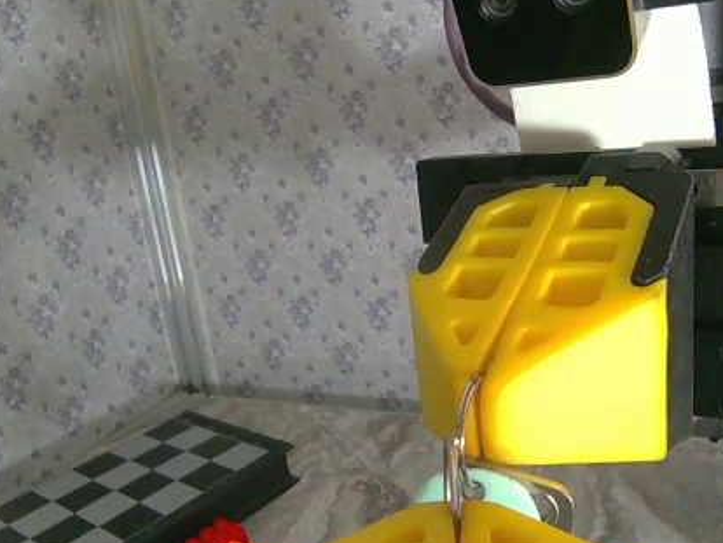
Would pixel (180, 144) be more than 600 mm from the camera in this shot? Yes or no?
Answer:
Yes.
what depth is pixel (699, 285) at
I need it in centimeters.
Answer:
15.8 cm.
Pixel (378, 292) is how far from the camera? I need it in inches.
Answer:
35.0 in.
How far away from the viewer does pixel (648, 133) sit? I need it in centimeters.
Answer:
17.6 cm.
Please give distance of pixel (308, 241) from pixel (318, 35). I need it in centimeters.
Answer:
25.6 cm.
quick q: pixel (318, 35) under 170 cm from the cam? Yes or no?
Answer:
Yes.
